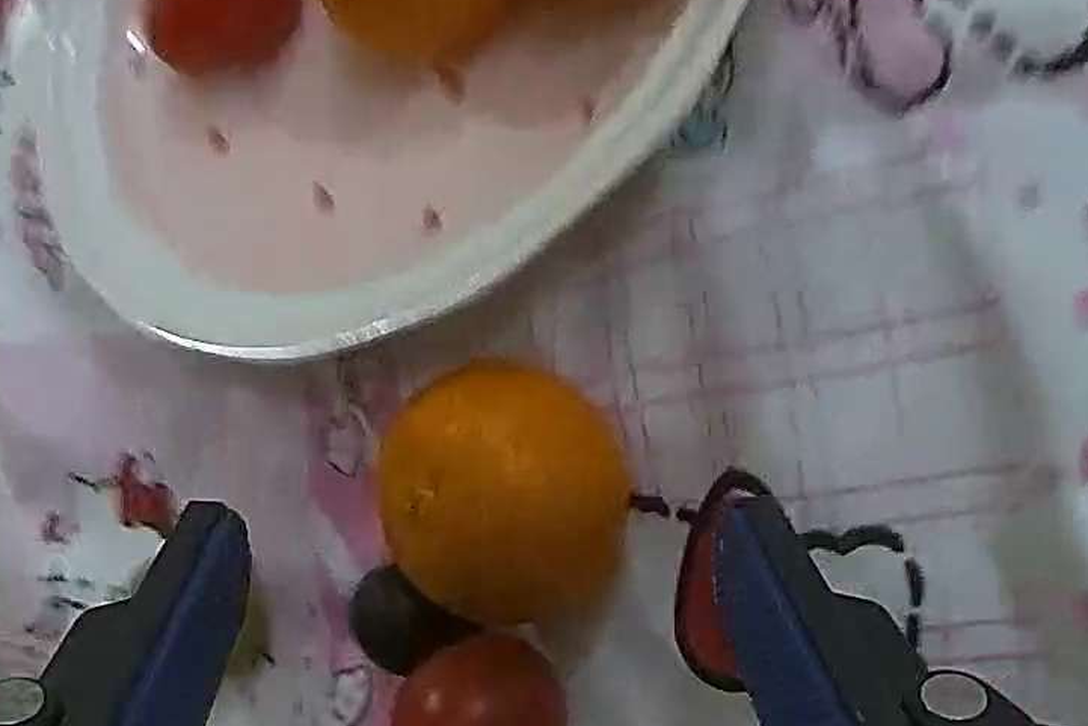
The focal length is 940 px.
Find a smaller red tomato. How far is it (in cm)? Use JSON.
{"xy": [480, 717], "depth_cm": 14.4}
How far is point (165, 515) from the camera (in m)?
0.219
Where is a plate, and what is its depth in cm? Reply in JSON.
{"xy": [311, 207], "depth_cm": 19.8}
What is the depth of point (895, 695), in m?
0.076
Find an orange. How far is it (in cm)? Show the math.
Pixel: (497, 473)
Opposite edges: (504, 361), (504, 624)
Size in pixels = 624 - 361 = 263 px
Real size: about 4.3 cm
Distance from the camera = focal length * real size / size in pixels = 940 * 4.3 / 263 = 15.4 cm
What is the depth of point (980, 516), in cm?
11.7
